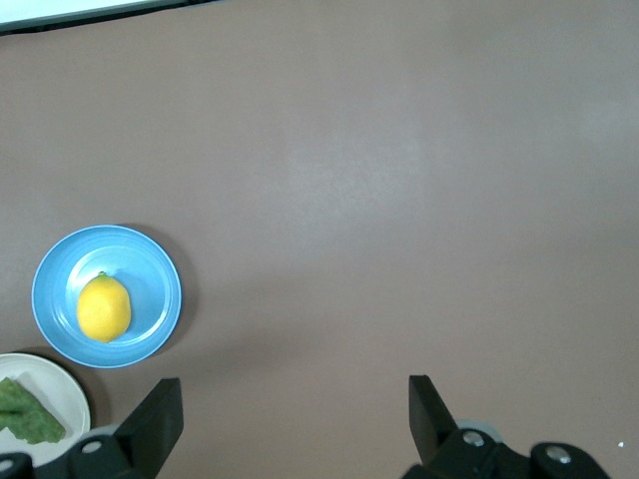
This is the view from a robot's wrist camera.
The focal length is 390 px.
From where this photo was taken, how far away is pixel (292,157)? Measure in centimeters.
~56.7 cm.
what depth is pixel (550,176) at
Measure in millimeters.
~598 mm.
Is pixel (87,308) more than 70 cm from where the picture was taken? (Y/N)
N.
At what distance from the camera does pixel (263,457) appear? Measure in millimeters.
~576 mm.
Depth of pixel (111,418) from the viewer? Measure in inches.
~22.0 in.
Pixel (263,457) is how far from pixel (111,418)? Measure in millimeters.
~229 mm.
